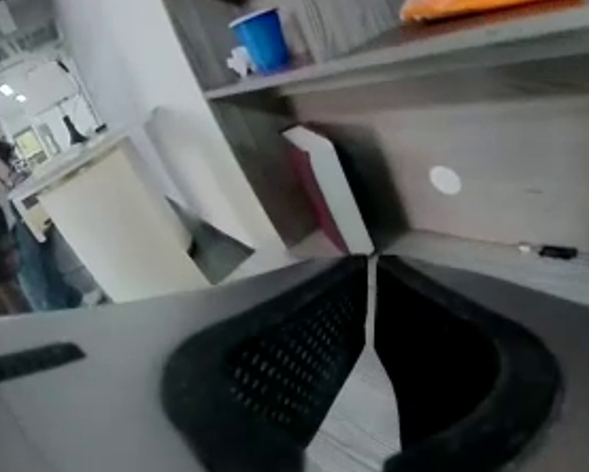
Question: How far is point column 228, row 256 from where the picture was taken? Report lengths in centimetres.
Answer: 177.7 cm

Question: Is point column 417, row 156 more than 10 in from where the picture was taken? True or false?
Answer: true

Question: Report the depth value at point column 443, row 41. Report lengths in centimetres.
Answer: 16.5 cm

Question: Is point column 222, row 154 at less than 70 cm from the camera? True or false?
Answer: false

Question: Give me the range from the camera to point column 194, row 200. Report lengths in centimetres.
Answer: 190.9 cm

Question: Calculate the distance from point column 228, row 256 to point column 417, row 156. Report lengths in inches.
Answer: 57.3 in

